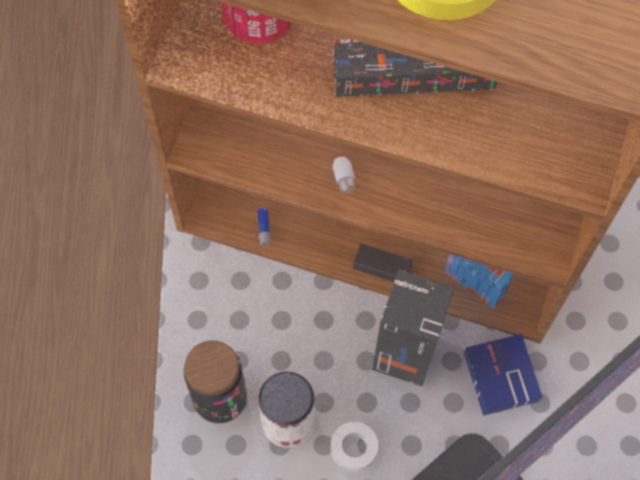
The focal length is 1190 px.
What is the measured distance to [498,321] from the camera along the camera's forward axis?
154.8 centimetres

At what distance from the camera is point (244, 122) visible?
4.707ft

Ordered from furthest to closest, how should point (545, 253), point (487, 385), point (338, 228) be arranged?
point (338, 228) → point (487, 385) → point (545, 253)

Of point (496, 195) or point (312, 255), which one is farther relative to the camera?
point (312, 255)

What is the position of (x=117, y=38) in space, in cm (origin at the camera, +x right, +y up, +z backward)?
(-48.2, 47.9, -281.9)

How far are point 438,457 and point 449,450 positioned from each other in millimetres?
17

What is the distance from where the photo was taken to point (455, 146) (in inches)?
47.36

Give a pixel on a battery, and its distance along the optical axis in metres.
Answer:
(264, 227), 1.581 metres

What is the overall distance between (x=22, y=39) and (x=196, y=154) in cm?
155.2

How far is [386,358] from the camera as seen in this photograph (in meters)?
1.466

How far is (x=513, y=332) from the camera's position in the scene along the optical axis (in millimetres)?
1542

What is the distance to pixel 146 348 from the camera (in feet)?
8.281

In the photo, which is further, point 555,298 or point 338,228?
point 338,228

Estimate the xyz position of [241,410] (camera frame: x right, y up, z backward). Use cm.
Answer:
(-9.9, -21.5, -149.5)

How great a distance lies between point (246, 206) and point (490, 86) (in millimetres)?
488

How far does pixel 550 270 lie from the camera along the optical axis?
136.4 cm

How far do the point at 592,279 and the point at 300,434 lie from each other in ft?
1.481

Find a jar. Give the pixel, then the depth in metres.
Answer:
[215, 381], 1.375 metres

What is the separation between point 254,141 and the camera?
142.5 cm
